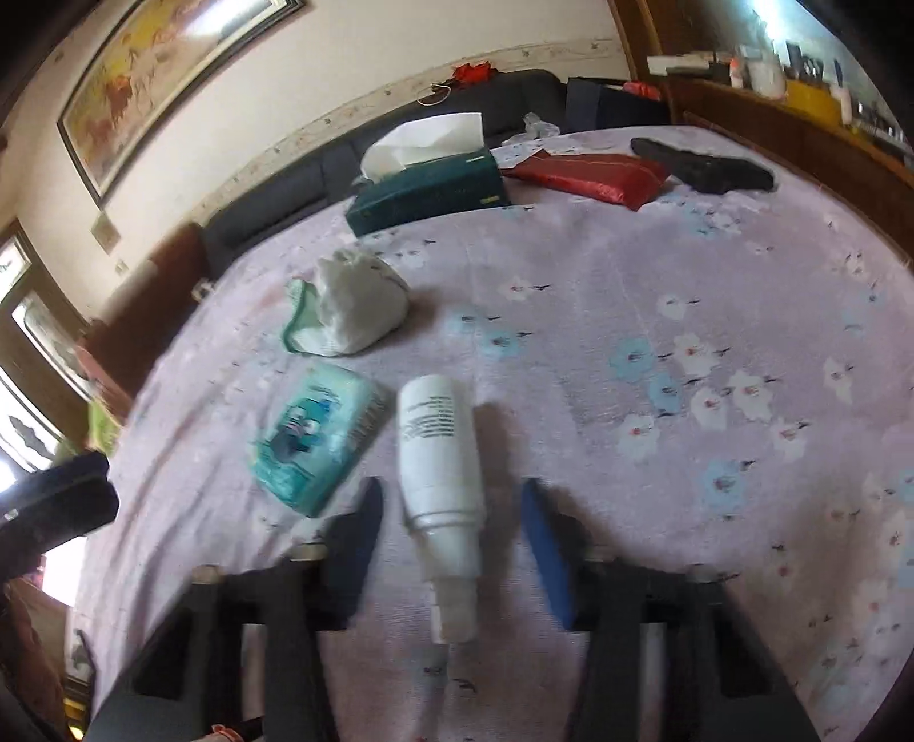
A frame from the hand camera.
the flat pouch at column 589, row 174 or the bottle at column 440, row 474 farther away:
flat pouch
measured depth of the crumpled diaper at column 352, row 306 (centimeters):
18.6
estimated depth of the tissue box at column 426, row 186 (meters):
0.261
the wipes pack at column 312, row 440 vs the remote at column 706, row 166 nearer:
wipes pack
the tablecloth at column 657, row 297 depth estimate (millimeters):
161
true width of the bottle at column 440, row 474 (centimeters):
2.8
